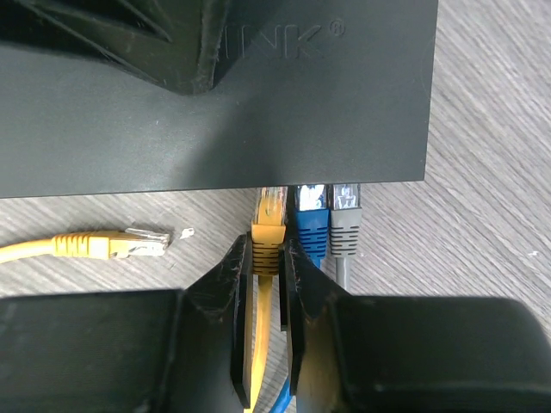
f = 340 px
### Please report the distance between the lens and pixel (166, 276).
15.3 cm

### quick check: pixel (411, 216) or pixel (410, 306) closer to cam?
Pixel (410, 306)

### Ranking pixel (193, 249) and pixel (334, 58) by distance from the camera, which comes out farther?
Pixel (193, 249)

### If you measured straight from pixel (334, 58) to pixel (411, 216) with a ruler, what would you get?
8.4 cm

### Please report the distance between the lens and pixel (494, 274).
17.2 cm

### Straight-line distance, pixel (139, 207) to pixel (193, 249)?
2.9 cm

